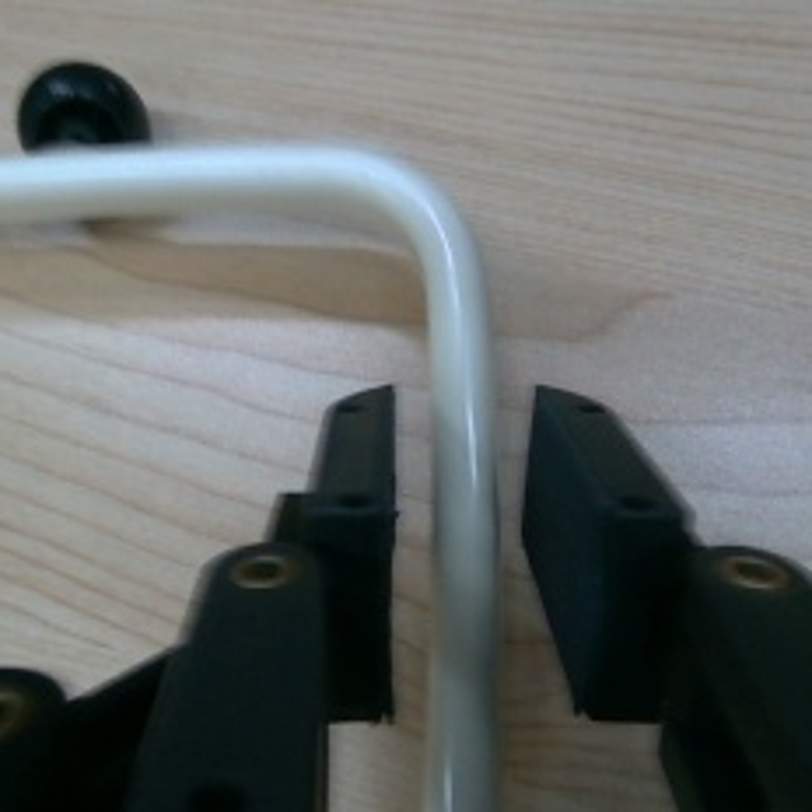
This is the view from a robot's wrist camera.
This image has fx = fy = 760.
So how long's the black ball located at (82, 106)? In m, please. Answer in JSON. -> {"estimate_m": 0.02}
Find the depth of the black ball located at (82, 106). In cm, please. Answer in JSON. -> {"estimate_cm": 13}
